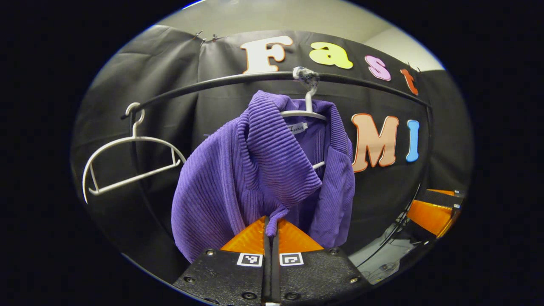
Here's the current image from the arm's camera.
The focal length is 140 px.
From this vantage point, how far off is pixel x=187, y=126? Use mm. 481
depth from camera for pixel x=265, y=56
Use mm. 478
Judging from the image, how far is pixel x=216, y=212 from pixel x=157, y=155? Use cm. 44.7
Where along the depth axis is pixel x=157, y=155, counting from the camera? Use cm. 36.2
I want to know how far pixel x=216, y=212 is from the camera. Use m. 0.110
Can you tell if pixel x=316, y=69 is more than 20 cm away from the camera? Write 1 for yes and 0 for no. 1
